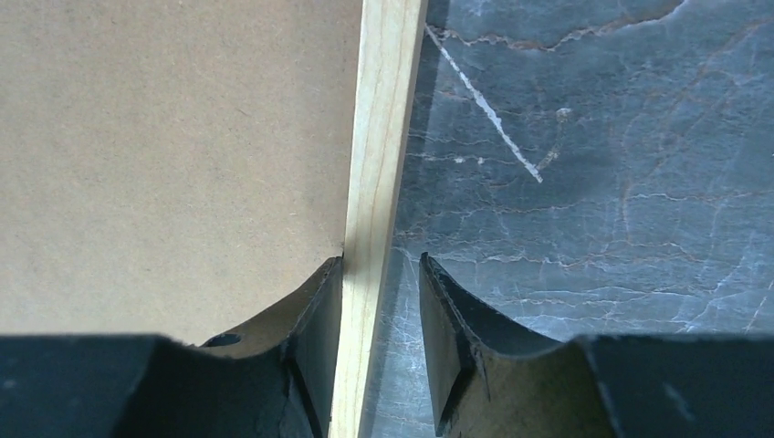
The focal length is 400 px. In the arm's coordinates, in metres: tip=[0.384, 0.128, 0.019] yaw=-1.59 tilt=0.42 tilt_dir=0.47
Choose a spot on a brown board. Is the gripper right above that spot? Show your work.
Brown board: at (178, 100)
Going straight down, the gripper lands at: (381, 261)
Error right in the image ≈ -0.073 m
Error up in the image ≈ 0.057 m
Image right, in the arm's axes = (cos(yaw), sin(yaw)) = (cos(-1.59), sin(-1.59)) = (-0.019, -1.000)
Image up, in the arm's axes = (-sin(yaw), cos(yaw)) = (1.000, -0.019)
Move = error right × image right + error up × image up = -0.073 × (-0.019, -1.000) + 0.057 × (1.000, -0.019) = (0.058, 0.072) m
Target = tip + move = (0.384, 0.128) + (0.058, 0.072) = (0.442, 0.200) m
Length of the move = √(0.058² + 0.072²) = 0.092 m
Lined up (within 0.02 m)? 0.092 ≥ 0.02, so no
